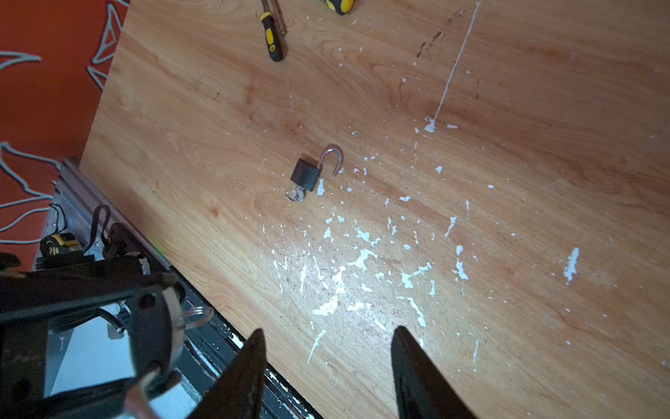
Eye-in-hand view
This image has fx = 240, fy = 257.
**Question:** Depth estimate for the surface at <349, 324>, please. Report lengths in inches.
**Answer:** I'd estimate 11.7 in.

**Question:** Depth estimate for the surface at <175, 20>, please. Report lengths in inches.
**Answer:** I'd estimate 15.1 in.

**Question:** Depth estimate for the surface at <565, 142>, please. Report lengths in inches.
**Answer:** I'd estimate 8.8 in.

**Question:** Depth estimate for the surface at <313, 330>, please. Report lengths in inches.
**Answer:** I'd estimate 12.4 in.

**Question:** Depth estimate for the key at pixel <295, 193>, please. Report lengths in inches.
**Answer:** I'd estimate 12.3 in.

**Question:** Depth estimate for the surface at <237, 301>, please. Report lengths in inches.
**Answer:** I'd estimate 13.9 in.

